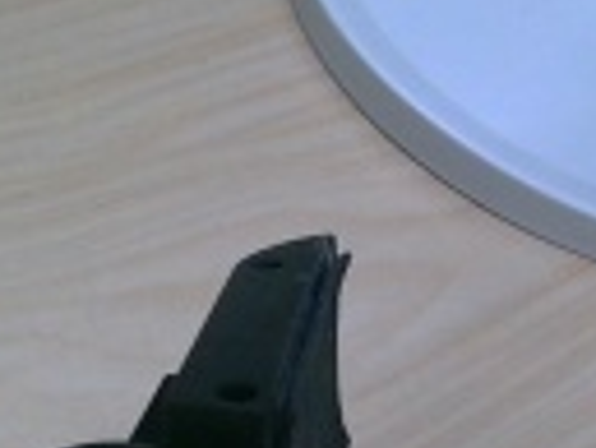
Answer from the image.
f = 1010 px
[request] What depth would a depth sensor at the camera report for pixel (103,302)?
[reply] Around 7.9 inches
[request] In this picture, how far from the camera is pixel (247,297)?
[reply] Around 3.8 inches
[request] From this vantage point, how far off is pixel (25,57)?
[reply] Around 9.5 inches
[request] What's the camera's distance to pixel (228,117)?
[reply] Around 9.4 inches
[request] Find the distance between pixel (90,339) and the camera.
[reply] Around 7.6 inches
[request] Along the viewing direction, how far away is pixel (478,316)?
[reply] Around 8.4 inches
[request] Roughly how far is pixel (122,187) from pixel (247,297) in the actual scene?
[reply] Around 5.0 inches
